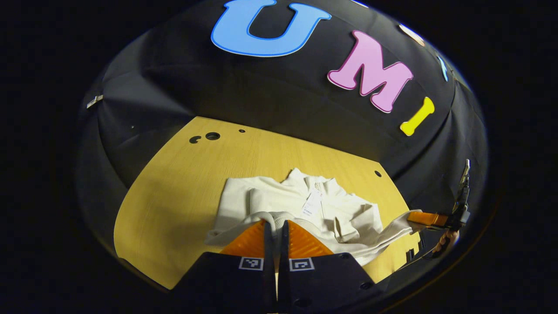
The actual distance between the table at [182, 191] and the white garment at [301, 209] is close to 29.8 centimeters.
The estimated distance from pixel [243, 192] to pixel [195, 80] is 46.0 centimeters.
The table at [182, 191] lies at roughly 27.5 centimeters from the camera.
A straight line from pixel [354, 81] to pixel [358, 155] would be 47.3 centimeters long.
